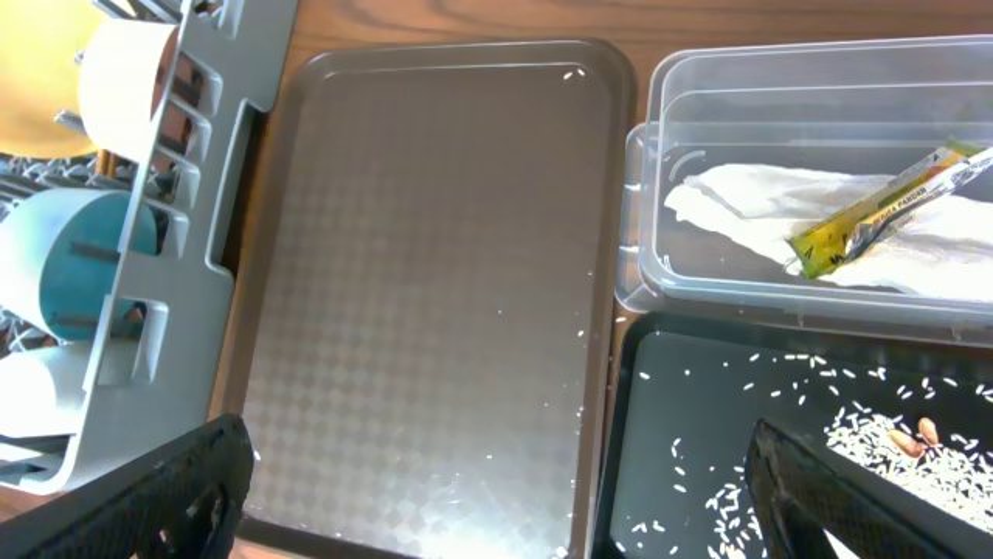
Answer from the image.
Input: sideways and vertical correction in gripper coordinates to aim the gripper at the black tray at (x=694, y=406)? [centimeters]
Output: Right by 13 centimeters and down by 14 centimeters.
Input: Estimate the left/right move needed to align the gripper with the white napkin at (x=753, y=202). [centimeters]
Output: Right by 17 centimeters.
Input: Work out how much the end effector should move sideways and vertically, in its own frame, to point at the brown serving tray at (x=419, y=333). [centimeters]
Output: Left by 6 centimeters and down by 13 centimeters.
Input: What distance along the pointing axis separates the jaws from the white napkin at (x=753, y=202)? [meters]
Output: 0.24 meters.
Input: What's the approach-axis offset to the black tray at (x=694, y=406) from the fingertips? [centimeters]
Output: 19 centimeters.
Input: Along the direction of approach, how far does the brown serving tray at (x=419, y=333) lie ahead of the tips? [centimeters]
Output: 26 centimeters.
